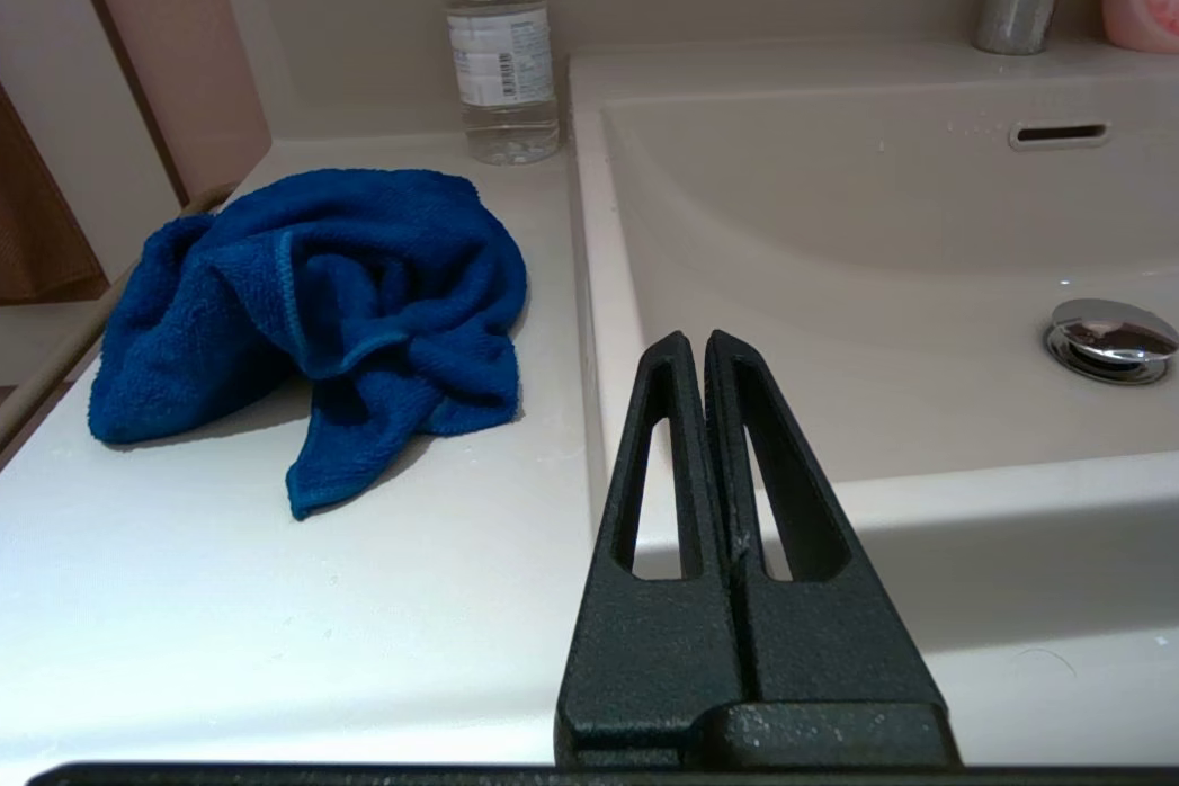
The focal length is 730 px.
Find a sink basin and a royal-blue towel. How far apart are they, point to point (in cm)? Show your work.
Sink basin: at (868, 235), depth ≈ 47.3 cm
Royal-blue towel: at (322, 312), depth ≈ 25.4 cm
Offset in the image plane ≈ 27.0 cm
Depth offset = 47.3 - 25.4 = 21.9 cm
Total distance = √(offset in the image plane² + depth offset²) = √(27.0² + 21.9²) = 34.8 cm
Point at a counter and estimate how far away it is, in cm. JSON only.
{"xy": [193, 605], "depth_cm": 21.1}
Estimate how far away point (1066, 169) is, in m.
0.470
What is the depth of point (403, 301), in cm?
29.0
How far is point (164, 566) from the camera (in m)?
0.222
